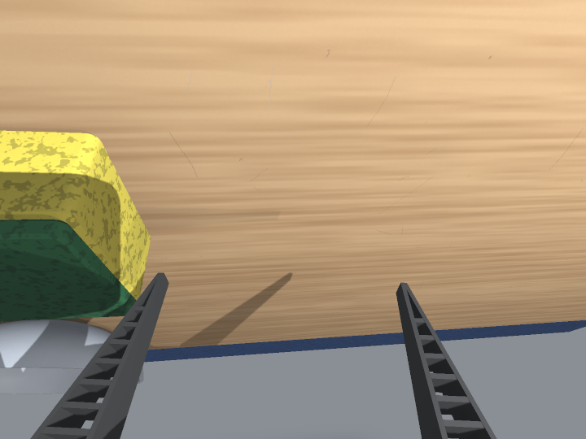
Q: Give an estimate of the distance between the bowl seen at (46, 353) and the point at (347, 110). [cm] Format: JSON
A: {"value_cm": 24.9}
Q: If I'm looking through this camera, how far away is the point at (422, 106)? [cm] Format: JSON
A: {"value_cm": 10.7}
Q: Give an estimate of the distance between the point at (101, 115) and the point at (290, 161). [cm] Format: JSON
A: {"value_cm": 6.5}
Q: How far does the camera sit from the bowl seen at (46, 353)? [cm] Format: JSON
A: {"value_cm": 21.6}
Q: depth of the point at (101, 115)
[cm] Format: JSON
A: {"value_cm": 10.1}
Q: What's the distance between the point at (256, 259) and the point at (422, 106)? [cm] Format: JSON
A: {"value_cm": 12.7}
